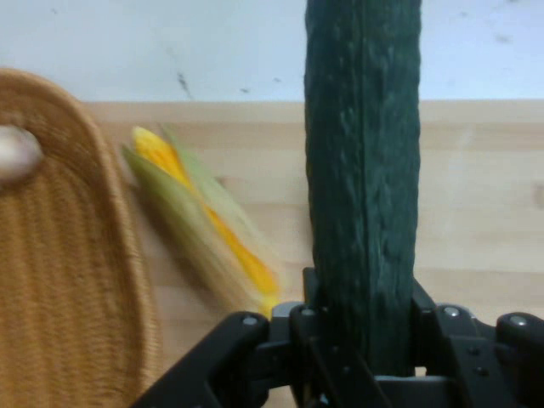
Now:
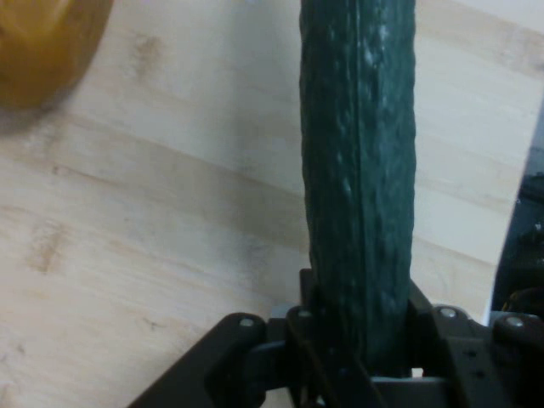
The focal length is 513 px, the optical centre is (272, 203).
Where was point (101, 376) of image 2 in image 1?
out of view
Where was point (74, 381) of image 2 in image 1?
out of view
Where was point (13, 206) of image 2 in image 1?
hidden
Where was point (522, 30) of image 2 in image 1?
out of view
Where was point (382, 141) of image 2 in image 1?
moved
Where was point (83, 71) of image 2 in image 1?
hidden
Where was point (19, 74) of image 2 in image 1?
hidden
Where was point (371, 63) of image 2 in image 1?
moved
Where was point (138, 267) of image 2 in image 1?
hidden
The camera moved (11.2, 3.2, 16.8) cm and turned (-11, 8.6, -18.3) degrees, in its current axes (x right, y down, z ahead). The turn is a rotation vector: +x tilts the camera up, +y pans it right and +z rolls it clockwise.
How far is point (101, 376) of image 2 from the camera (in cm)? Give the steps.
In image 1: out of view, so can't triangulate
Estimated depth ≈ 22.6 cm
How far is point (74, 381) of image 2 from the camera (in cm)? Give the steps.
In image 1: out of view, so can't triangulate
Estimated depth ≈ 22.5 cm
